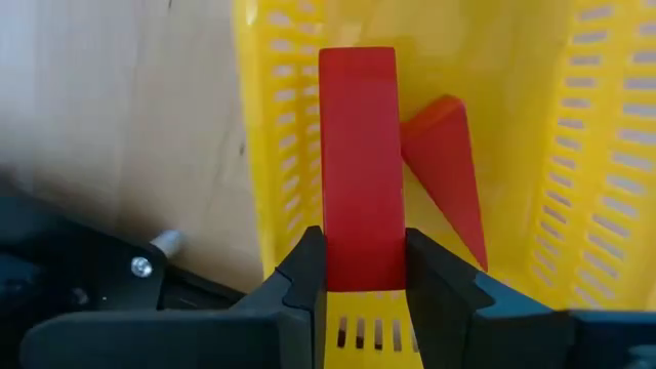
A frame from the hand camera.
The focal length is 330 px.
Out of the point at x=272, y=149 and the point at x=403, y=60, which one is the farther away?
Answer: point at x=403, y=60
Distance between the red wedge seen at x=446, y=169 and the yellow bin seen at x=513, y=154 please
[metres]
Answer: 0.034
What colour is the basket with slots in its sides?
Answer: The basket is yellow.
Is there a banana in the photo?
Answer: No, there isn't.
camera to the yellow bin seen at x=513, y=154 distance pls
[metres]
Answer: 0.135
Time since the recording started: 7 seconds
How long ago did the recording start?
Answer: The recording started 7 seconds ago.
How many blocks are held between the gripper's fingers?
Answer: Just one.
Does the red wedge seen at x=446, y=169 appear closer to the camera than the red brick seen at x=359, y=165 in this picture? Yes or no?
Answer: no
